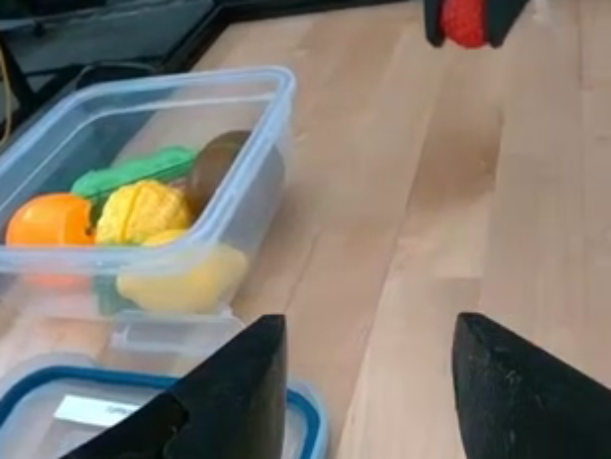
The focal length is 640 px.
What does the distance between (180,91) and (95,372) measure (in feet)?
0.614

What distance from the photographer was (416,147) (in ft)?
1.322

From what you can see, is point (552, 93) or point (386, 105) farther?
point (386, 105)

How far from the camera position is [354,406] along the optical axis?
0.264 m

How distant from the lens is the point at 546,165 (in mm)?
356

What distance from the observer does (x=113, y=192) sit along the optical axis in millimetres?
372

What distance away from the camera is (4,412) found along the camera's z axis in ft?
0.995

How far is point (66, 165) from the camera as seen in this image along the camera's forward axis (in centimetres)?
41.1

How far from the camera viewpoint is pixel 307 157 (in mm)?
427

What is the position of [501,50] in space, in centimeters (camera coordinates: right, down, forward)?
(14.5, -13.3, 47.3)

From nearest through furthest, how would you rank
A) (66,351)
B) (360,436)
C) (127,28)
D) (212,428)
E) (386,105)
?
1. (212,428)
2. (360,436)
3. (66,351)
4. (386,105)
5. (127,28)

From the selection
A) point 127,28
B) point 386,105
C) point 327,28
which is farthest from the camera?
point 127,28

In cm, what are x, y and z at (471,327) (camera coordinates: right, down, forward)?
(2.6, 1.5, 10.0)

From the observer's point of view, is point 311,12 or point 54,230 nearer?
point 54,230

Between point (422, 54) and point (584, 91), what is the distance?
0.140 meters

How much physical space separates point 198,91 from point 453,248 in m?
0.190

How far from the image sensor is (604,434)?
0.065 m

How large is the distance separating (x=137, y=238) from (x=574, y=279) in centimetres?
21.6

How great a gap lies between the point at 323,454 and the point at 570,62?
0.326m

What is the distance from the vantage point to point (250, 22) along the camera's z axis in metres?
0.648

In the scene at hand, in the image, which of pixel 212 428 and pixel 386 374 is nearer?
pixel 212 428

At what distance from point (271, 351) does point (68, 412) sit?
23.7 centimetres

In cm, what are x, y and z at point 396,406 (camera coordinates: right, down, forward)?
(3.7, 7.2, 26.0)
